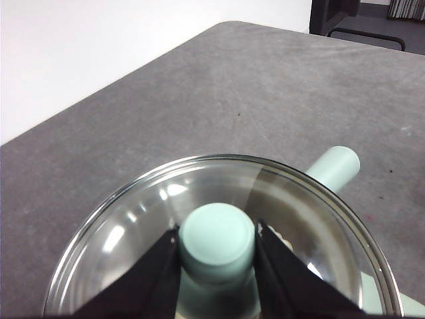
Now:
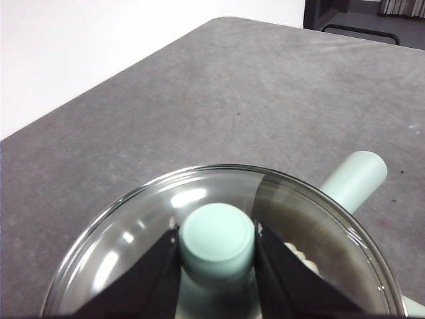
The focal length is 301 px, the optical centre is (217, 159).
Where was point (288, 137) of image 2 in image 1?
[285, 137]
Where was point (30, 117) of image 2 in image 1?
[44, 115]
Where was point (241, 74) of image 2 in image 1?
[243, 76]
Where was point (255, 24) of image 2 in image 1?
[260, 28]
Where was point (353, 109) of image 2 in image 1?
[349, 112]
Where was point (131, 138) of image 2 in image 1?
[137, 136]
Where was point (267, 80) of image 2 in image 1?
[267, 83]
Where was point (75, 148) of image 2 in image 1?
[85, 144]
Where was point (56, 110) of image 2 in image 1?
[68, 109]
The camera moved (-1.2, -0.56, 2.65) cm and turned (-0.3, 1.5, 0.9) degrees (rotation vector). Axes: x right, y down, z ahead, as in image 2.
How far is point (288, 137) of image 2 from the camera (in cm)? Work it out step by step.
Same point in image 1: (285, 137)
Lens distortion: small
Without the rotation = (285, 137) rotated by (0.3, -1.5, -0.9) degrees = (276, 135)
Shift in x = 276 − 288 = -12 px
Pixels from centre = 276 − 217 = 59 px
Depth = (focal length × move right − pixels from centre × move ahead) / shift = (301 × (-1.2) − 59 × 2.65) / (-12) = (-361.2 − 156.35) / (-12) = -517.55 / (-12) = 43.1 cm
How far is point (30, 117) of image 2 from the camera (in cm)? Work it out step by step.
Same point in image 1: (44, 115)
Lens distortion: small
Without the rotation = (44, 115) rotated by (0.3, -1.5, -0.9) degrees = (33, 116)
Shift in x = 33 − 30 = 3 px, too small to triangulate
Depth by eye ≈ 50.5 cm
